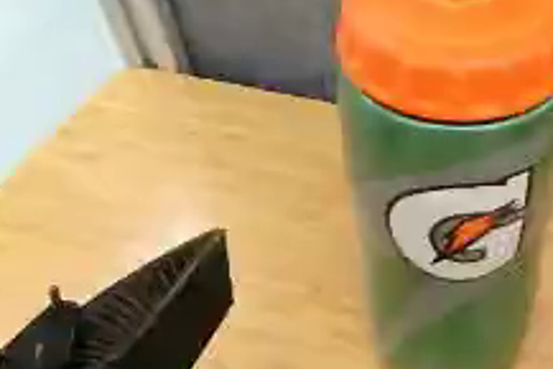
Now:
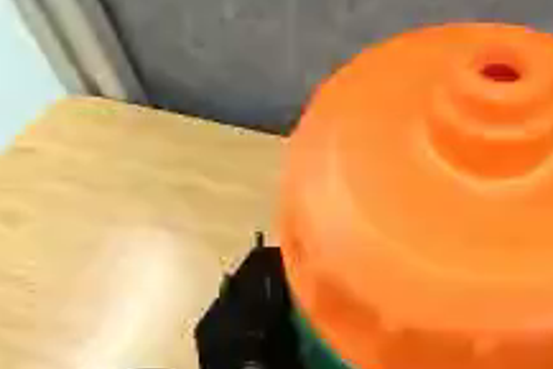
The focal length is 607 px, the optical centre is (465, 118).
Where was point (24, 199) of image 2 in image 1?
[95, 145]
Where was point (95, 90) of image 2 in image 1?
[150, 62]
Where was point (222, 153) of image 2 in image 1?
[259, 111]
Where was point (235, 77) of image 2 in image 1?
[269, 50]
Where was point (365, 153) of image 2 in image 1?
out of view
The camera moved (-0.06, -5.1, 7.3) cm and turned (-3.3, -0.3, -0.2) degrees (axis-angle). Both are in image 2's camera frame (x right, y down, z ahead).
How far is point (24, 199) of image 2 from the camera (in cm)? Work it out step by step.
Same point in image 1: (95, 145)
Lens distortion: small
With the camera's turn undone = (95, 145) rotated by (3.3, 0.3, 0.2) degrees = (100, 109)
Shift in y = 109 - 199 = -90 px
Pixels from centre = 109 - 118 = -9 px
Depth = (focal length * move down - pixels from centre * move ahead) / shift = (607 * (-5.1) - (-9) * 7.3) / (-90) = (-3095.7 - (-65.7)) / (-90) = -3030 / (-90) = 33.7 cm
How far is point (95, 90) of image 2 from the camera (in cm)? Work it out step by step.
Same point in image 1: (150, 62)
Lens distortion: small
With the camera's turn undone = (150, 62) rotated by (3.3, 0.3, 0.2) degrees = (152, 26)
Shift in y = 26 - 90 = -64 px
Pixels from centre = 26 - 118 = -92 px
Depth = (focal length * move down - pixels from centre * move ahead) / shift = (607 * (-5.1) - (-92) * 7.3) / (-64) = (-3095.7 - (-671.6)) / (-64) = -2424.1 / (-64) = 37.9 cm
